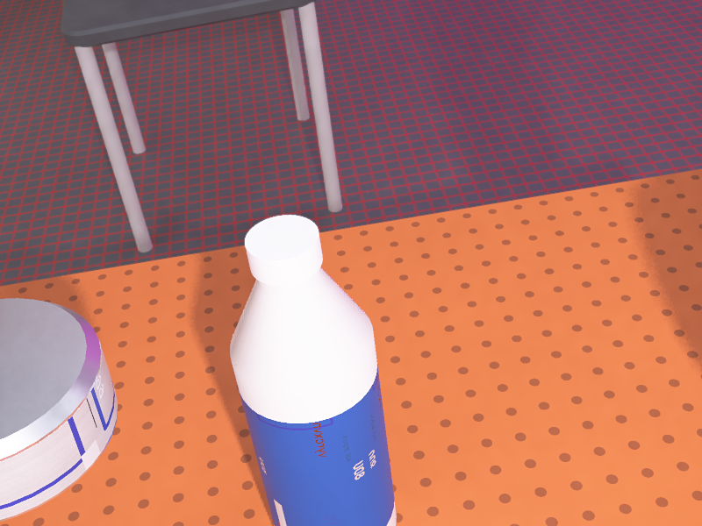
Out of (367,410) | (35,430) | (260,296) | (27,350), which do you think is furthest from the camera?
(367,410)

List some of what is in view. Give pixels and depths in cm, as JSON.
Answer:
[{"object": "bottle", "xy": [311, 386], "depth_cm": 38.6}]

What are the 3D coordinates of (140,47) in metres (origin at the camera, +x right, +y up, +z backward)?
(-0.572, 0.587, -2.551)

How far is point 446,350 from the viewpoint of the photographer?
58.1cm

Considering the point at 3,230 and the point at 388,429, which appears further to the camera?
the point at 3,230

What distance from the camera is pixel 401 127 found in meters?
2.077

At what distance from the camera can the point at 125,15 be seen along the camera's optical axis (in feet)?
5.121

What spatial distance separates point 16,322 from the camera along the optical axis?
34.1 cm

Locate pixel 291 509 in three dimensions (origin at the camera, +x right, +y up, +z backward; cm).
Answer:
(-2.8, -11.6, -44.1)

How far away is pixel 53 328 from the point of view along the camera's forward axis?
33.7 centimetres

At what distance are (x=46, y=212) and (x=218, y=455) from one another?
154.8 cm

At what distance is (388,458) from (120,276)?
299 millimetres

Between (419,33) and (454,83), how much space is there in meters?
0.293

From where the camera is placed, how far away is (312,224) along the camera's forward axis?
38.0 cm

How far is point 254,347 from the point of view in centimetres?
38.9

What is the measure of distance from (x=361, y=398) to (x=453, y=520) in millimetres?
119

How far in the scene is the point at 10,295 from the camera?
26.44 inches

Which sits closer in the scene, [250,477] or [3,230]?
[250,477]
